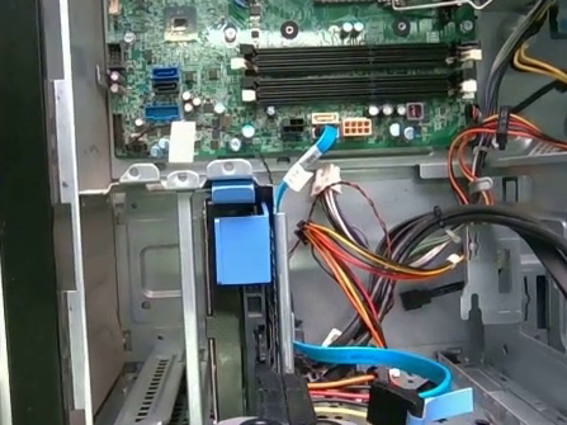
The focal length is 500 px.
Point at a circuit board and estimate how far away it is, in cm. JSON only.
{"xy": [184, 18], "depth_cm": 32.9}
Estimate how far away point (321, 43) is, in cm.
33.3
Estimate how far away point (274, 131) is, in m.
0.333
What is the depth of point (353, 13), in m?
0.334
